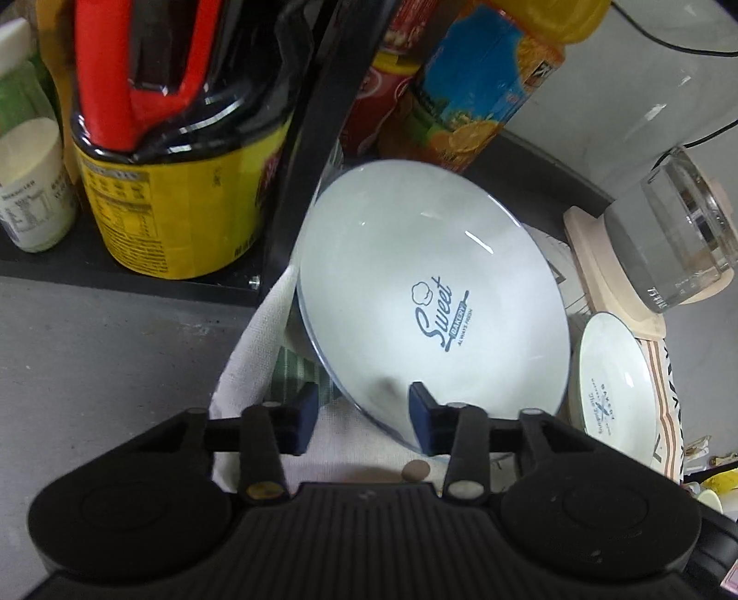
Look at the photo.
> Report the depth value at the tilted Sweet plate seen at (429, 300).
~22.9 centimeters
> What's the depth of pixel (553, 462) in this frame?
~6.3 centimeters
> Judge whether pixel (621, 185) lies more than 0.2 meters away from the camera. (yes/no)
Yes
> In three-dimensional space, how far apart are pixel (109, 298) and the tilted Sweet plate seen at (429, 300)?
~20.1 centimeters
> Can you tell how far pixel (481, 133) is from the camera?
~21.9 centimeters
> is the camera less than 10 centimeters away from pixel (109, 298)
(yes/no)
No
